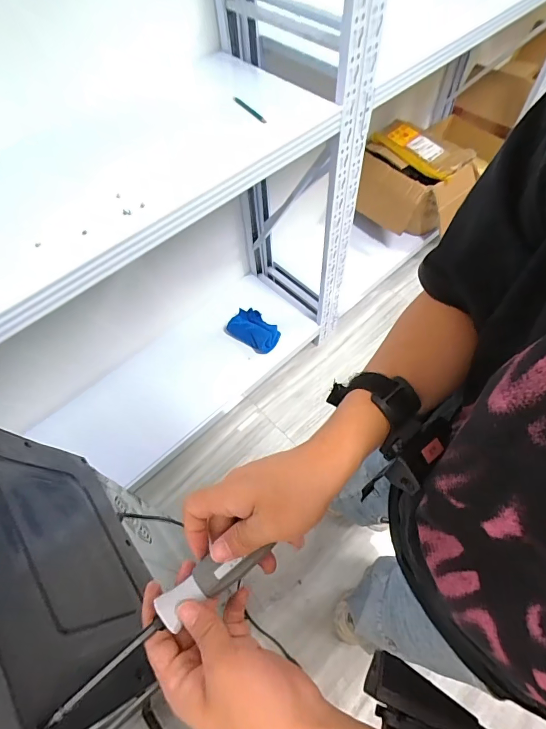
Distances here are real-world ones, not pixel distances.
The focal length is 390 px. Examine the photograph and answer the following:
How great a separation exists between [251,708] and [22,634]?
190 mm

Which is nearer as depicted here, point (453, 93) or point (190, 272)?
point (190, 272)

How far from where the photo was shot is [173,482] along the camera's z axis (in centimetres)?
129.3

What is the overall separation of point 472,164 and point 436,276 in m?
1.496

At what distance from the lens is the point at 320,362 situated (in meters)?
1.541

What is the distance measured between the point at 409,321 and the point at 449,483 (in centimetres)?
14.6

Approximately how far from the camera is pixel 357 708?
98.3cm

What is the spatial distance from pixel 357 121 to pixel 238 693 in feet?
3.266

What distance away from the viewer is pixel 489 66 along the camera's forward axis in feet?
5.477

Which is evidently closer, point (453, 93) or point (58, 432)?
point (58, 432)

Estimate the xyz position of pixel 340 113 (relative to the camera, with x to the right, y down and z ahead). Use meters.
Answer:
(0.139, -0.521, 0.810)

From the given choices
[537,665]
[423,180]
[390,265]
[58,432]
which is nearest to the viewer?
[537,665]

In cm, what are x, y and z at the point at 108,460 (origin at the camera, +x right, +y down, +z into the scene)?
(-58.0, 33.8, 137.4)

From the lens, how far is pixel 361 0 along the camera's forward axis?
0.664 m

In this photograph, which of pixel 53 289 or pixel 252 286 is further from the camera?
pixel 252 286

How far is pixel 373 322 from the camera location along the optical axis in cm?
161.8

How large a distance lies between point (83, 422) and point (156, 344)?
37.0cm

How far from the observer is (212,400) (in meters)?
1.568

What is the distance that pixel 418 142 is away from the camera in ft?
4.940

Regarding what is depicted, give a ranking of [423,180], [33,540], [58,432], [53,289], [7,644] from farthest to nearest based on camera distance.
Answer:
[423,180] > [58,432] > [53,289] > [33,540] > [7,644]

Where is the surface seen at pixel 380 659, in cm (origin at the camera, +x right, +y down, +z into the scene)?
(7.7, 21.1, 27.8)

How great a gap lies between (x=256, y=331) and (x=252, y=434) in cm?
37.5

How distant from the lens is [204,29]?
100.2 centimetres
